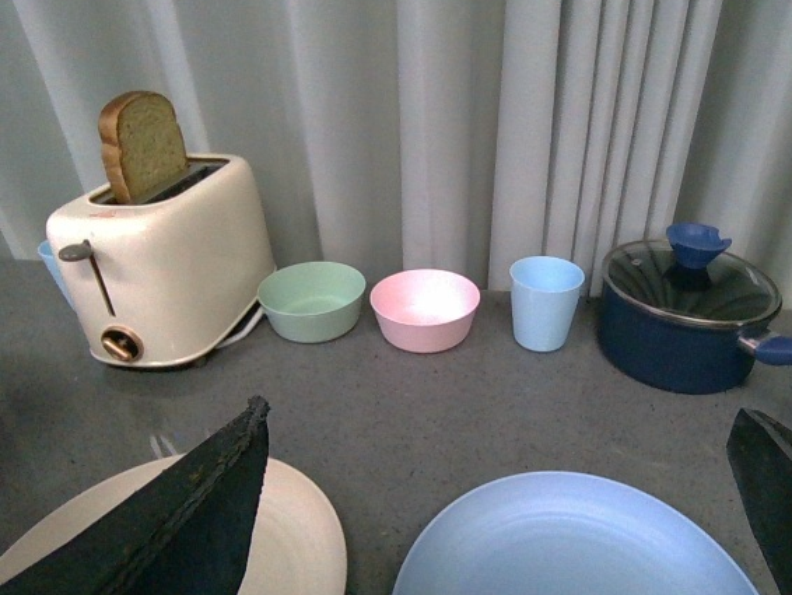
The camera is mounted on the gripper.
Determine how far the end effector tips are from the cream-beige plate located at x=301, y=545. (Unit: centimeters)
31.8 centimeters
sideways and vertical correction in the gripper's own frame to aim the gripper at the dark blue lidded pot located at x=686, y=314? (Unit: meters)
right 0.200 meters, down 0.186 meters
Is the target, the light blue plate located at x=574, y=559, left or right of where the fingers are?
right
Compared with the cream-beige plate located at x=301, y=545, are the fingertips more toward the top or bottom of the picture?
top
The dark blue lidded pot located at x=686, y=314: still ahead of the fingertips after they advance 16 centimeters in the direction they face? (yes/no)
yes
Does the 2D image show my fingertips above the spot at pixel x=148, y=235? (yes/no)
no
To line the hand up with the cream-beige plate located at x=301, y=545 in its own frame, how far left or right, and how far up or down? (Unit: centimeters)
left 10.5 centimeters, down 25.4 centimeters
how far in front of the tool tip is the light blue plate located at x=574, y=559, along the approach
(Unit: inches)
6.3 inches
